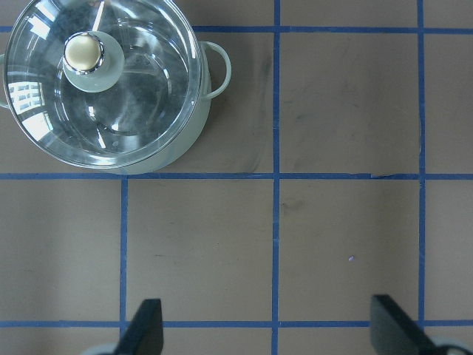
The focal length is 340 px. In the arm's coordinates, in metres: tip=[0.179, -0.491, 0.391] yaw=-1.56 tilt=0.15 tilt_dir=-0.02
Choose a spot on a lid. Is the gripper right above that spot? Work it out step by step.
Lid: pixel (100, 101)
Where the gripper would land: (246, 228)
Error right in the image: about -0.205 m
Error up in the image: about 0.188 m
Image right, in the arm's axes = (cos(yaw), sin(yaw)) = (cos(-1.56), sin(-1.56)) = (0.011, -1.000)
Image up, in the arm's axes = (-sin(yaw), cos(yaw)) = (1.000, 0.011)
Move = error right * image right + error up * image up = -0.205 * (0.011, -1.000) + 0.188 * (1.000, 0.011) = (0.186, 0.207) m
New position = tip + move = (0.179, -0.491) + (0.186, 0.207) = (0.365, -0.284) m
Length of the move = sqrt(0.186^2 + 0.207^2) = 0.278 m
Lined up (within 0.02 m)? 0.278 >= 0.02, so no
